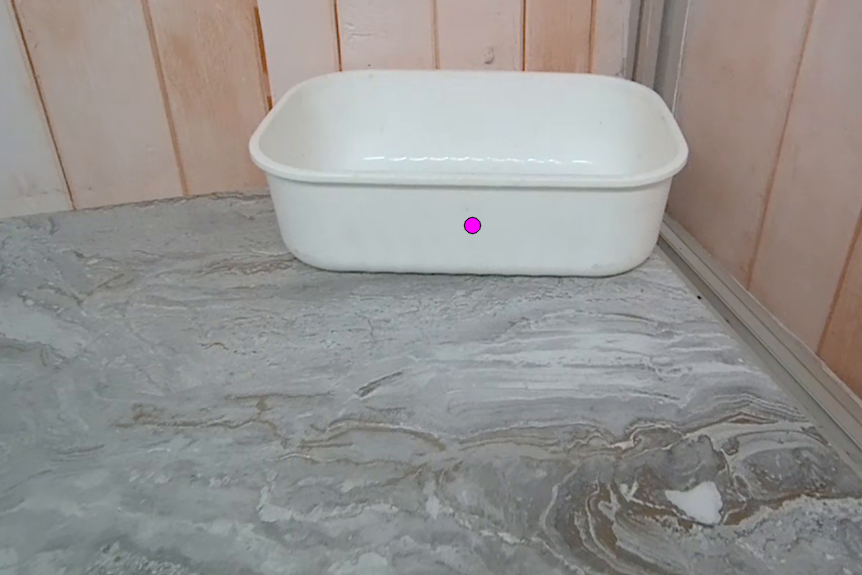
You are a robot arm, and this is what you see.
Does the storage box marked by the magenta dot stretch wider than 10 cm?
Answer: yep
